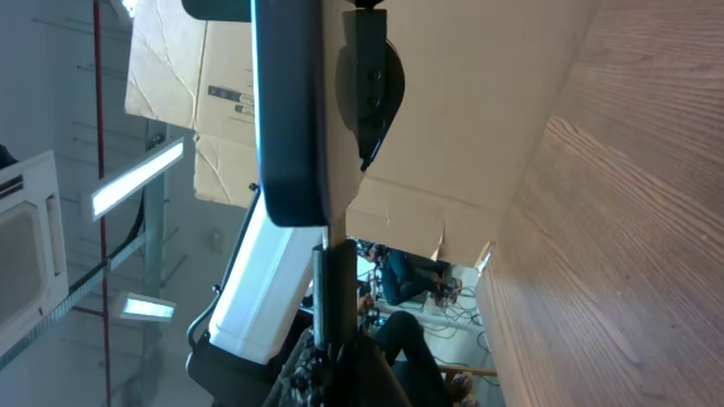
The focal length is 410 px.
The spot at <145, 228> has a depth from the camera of 4.18 metres.
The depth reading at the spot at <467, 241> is 0.88 metres.
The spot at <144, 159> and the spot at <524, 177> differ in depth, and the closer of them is the spot at <524, 177>.
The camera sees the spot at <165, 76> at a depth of 0.82 metres.
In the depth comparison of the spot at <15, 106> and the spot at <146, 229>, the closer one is the spot at <15, 106>.
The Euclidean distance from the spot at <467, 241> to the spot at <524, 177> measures 0.18 metres.
